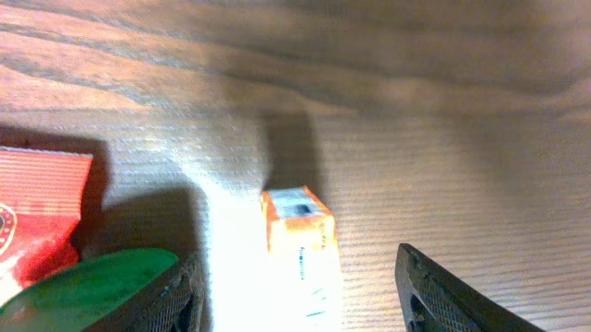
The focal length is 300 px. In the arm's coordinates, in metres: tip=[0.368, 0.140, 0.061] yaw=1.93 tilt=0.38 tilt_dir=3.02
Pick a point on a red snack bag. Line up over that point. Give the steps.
Red snack bag: pixel (43, 175)
Spot straight below the gripper: (285, 256)
Gap right in the picture ≈ -0.098 m
Gap up in the picture ≈ 0.026 m
Picture right, in the arm's axes = (cos(yaw), sin(yaw)) = (cos(1.93), sin(1.93)) = (-0.352, 0.936)
Picture up, in the arm's axes = (-sin(yaw), cos(yaw)) = (-0.936, -0.352)
Move = gap right × picture right + gap up × picture up = -0.098 × (-0.352, 0.936) + 0.026 × (-0.936, -0.352) = (0.010, -0.101) m
Goal = tip + move = (0.368, 0.140) + (0.010, -0.101) = (0.378, 0.039) m
Distance to move = √(0.010² + (-0.101)²) = 0.101 m
Lined up before moving (within 0.02 m)? 0.101 ≥ 0.02, so no
